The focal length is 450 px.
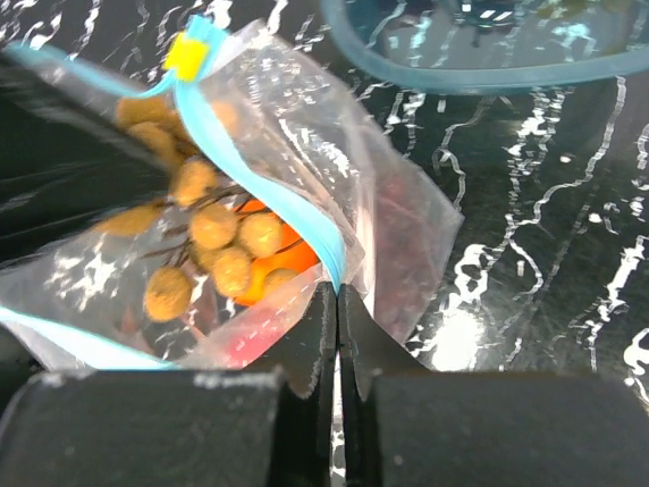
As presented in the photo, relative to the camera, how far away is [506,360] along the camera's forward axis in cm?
32.0

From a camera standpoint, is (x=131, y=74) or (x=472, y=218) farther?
(x=131, y=74)

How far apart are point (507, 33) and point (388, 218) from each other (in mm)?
178

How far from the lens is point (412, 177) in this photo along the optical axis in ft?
1.139

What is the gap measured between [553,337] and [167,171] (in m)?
0.282

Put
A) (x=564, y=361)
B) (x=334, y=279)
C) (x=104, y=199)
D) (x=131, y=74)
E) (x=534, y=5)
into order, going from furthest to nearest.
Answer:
1. (x=131, y=74)
2. (x=534, y=5)
3. (x=564, y=361)
4. (x=104, y=199)
5. (x=334, y=279)

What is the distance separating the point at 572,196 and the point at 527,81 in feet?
0.357

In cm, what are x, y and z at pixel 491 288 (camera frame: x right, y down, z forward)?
(12.5, 3.4, 32.8)

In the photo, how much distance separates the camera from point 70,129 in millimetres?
148

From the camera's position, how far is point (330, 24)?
0.968ft

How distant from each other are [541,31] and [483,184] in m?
0.132

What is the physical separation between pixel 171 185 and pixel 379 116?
0.217 meters

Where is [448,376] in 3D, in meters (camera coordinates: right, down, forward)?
(0.010, 0.010, 0.034)

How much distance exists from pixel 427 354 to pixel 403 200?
11.8 centimetres

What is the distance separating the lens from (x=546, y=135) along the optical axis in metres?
0.331

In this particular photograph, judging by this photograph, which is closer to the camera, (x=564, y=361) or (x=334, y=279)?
(x=334, y=279)

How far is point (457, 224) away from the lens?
338mm

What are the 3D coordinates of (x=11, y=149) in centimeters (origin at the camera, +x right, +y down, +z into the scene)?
(-9.6, -2.9, 13.8)

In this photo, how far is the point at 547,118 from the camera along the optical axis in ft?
1.090

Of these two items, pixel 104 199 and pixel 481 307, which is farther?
pixel 481 307

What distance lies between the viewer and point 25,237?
0.508 ft

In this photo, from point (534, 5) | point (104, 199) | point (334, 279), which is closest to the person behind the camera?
point (334, 279)

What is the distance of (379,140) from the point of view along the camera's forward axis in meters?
0.357
